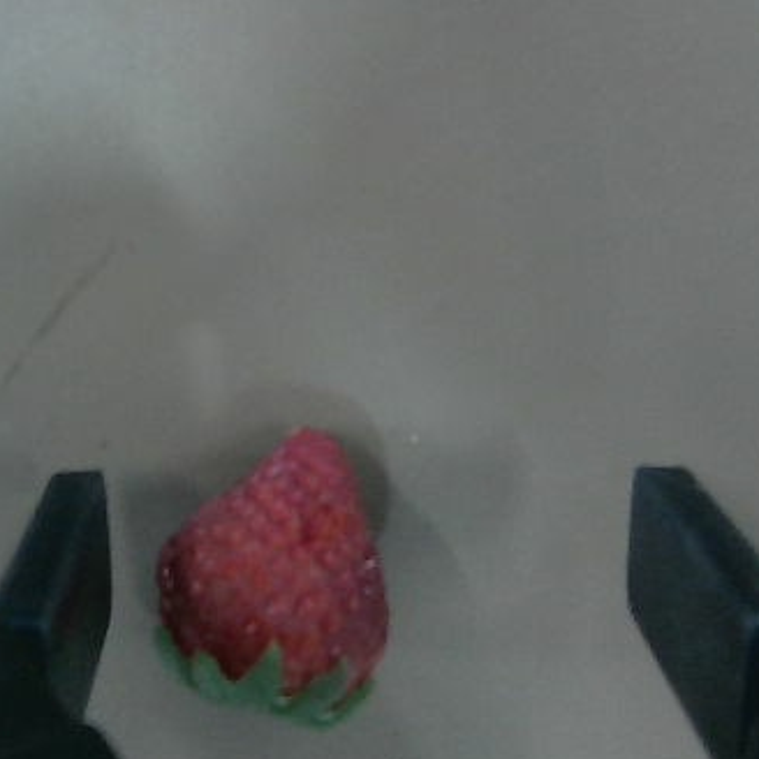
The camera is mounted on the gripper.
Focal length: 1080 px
Work out how far the strawberry at (269, 577) is from the camera's viewpoint.
Somewhere near 138 mm.
Would you say the strawberry at (269, 577) is wider than 41 mm? Write 1 for yes and 0 for no.
0
